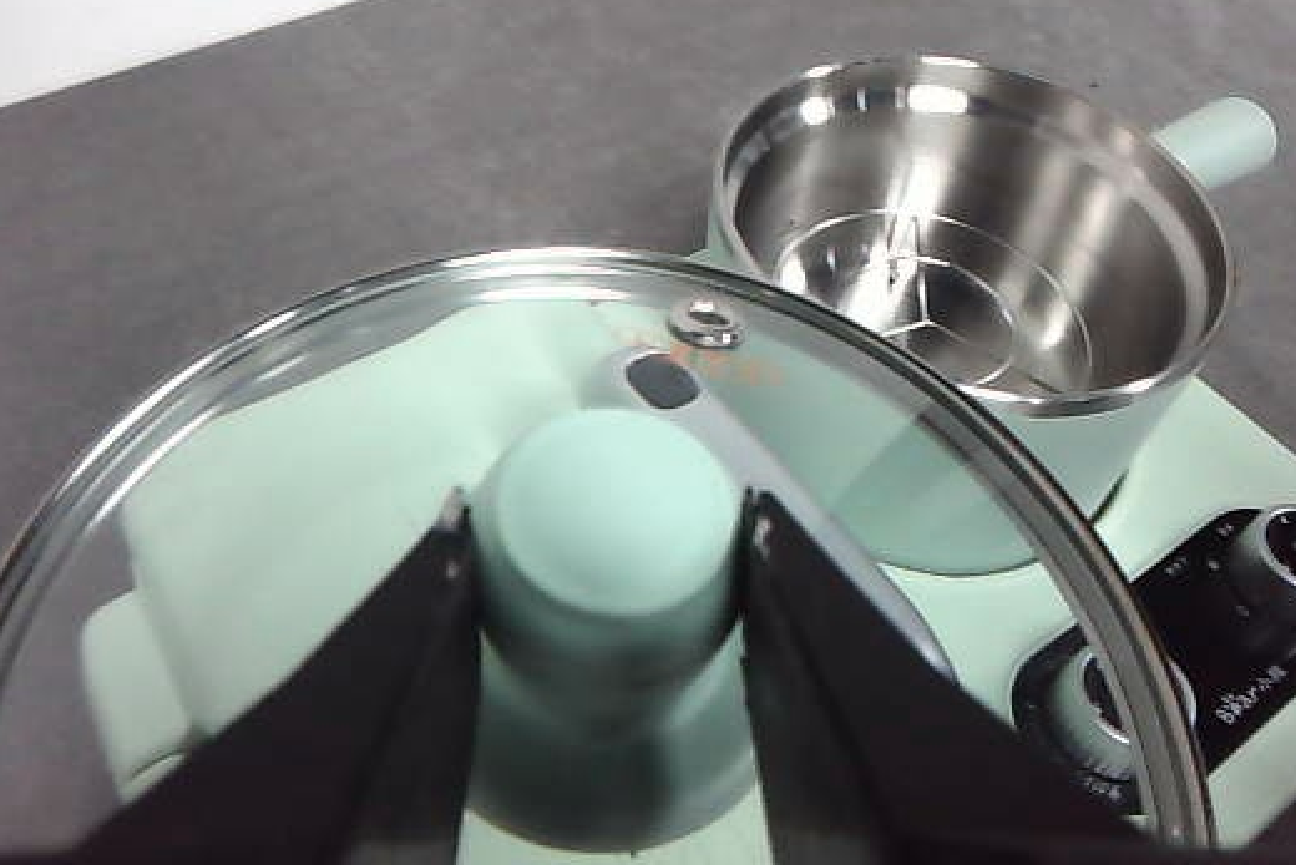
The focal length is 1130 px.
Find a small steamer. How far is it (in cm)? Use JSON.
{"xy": [965, 255], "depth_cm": 40.7}
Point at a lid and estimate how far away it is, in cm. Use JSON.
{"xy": [544, 542], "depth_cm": 11.1}
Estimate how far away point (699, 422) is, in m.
0.178
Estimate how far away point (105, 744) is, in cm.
14.3
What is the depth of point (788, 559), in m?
0.102
